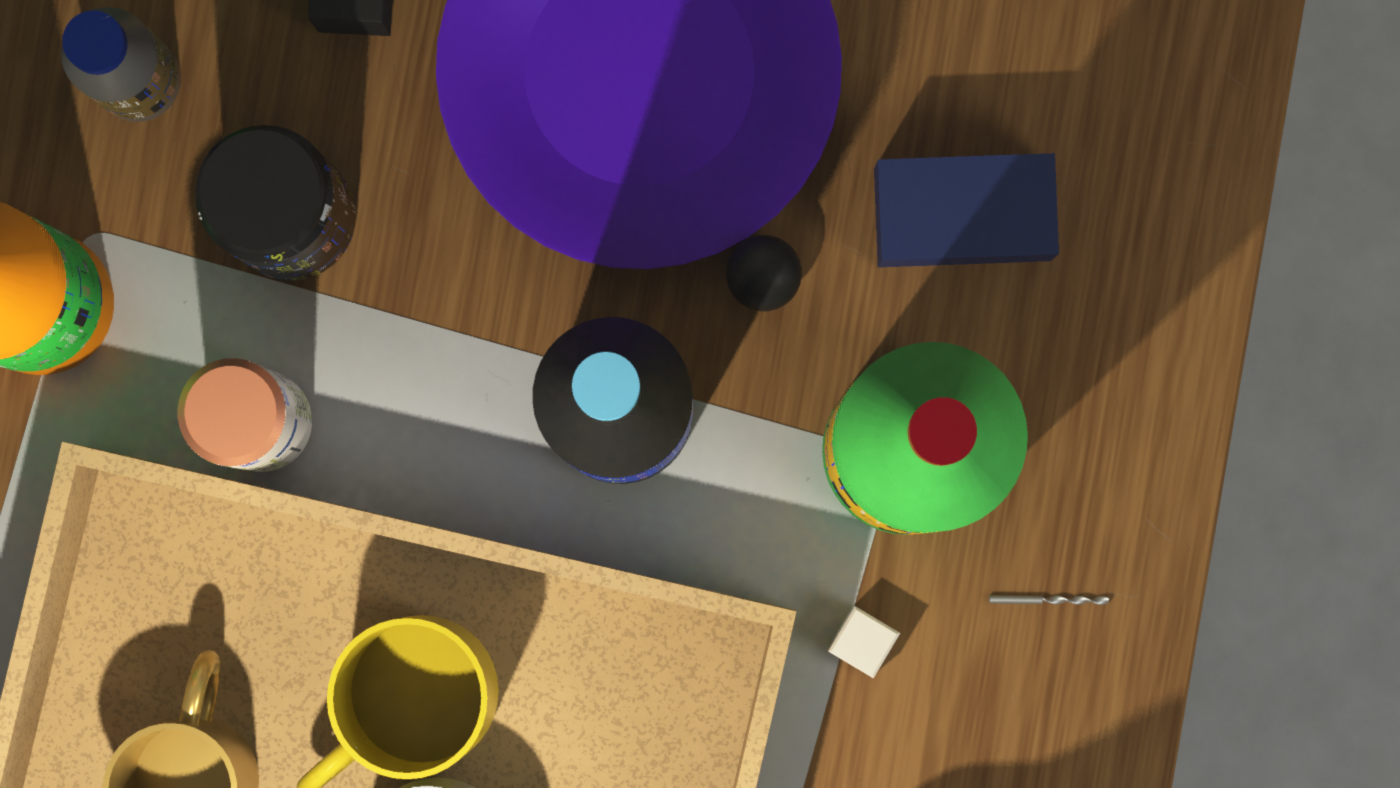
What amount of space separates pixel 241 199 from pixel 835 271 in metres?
0.330

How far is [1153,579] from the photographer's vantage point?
199.0cm

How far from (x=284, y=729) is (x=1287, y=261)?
1.198 meters

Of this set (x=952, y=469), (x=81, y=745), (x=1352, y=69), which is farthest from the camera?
(x=1352, y=69)

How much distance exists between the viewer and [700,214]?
198.5 centimetres

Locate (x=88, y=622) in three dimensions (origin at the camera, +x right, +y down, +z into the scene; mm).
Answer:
(-319, 119, 1986)

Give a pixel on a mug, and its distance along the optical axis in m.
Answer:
[187, 744], 1.979 m

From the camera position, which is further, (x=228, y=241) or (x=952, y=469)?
(x=228, y=241)

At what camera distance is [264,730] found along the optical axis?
78.07 inches

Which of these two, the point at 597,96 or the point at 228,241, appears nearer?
the point at 228,241

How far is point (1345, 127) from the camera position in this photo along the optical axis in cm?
294.0

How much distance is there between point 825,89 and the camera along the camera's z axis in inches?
77.94

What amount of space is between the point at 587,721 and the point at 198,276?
31.0cm

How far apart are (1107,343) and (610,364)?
1.296 feet

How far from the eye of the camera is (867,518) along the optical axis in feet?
6.209

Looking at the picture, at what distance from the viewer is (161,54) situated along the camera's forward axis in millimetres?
1931

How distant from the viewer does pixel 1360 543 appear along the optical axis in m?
2.927

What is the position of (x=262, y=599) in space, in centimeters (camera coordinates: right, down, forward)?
(-22.9, 10.7, 198.6)
